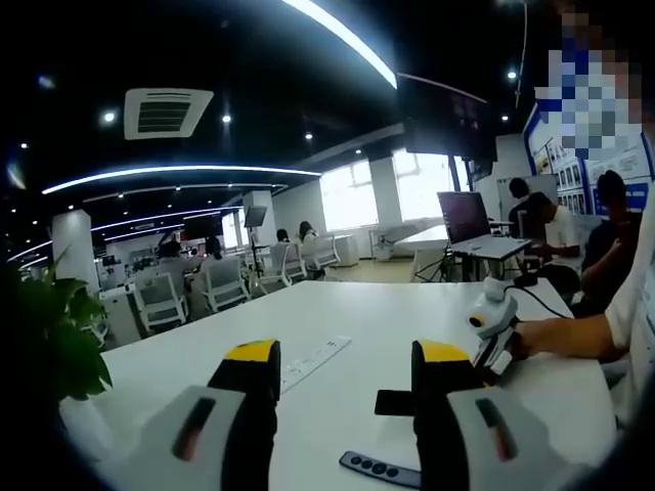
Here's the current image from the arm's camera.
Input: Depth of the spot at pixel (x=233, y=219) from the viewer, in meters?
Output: I'd estimate 5.61 meters.
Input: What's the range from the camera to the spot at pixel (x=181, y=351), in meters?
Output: Roughly 0.46 meters from the viewpoint.
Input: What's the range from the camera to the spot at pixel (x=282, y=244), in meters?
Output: That's 2.76 meters.
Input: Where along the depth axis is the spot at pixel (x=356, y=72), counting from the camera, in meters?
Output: The camera is 2.06 meters from the spot at pixel (x=356, y=72).
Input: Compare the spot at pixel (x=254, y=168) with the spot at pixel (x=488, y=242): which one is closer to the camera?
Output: Pretty sure it's the spot at pixel (x=488, y=242).
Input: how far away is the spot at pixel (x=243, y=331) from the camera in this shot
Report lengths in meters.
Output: I'd say 0.60 meters.
